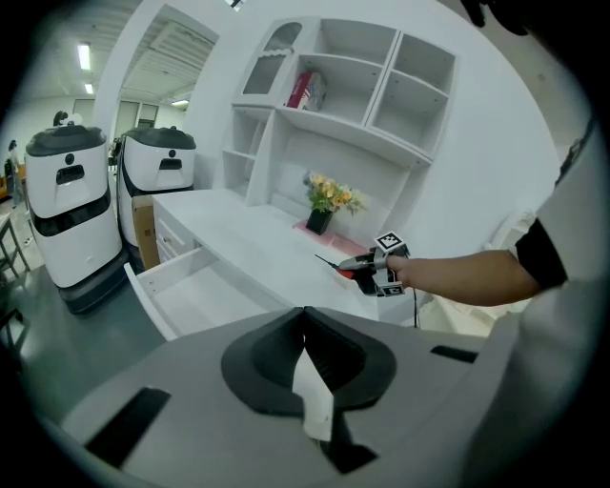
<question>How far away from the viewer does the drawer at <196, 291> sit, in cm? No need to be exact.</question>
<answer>Depth: 37 cm.</answer>
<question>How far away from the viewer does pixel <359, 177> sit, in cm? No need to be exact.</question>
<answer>Depth: 72 cm.</answer>
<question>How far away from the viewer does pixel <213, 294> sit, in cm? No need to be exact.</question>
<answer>Depth: 39 cm.</answer>
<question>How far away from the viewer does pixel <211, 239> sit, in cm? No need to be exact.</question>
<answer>Depth: 41 cm.</answer>
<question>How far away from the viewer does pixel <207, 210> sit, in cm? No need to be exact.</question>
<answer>Depth: 55 cm.</answer>
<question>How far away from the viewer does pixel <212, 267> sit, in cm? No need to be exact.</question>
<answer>Depth: 47 cm.</answer>
